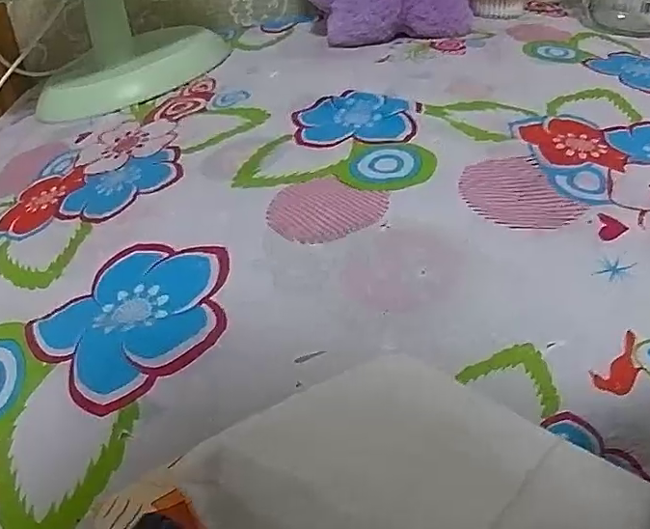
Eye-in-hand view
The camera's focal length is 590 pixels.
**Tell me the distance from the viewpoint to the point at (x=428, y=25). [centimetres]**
44.9

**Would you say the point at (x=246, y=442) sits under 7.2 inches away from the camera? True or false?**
true

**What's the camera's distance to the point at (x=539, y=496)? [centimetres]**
9.7

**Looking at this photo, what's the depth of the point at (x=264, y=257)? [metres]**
0.239

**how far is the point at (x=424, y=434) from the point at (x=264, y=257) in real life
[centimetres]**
13.9

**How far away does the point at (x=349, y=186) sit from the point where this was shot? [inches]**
10.8

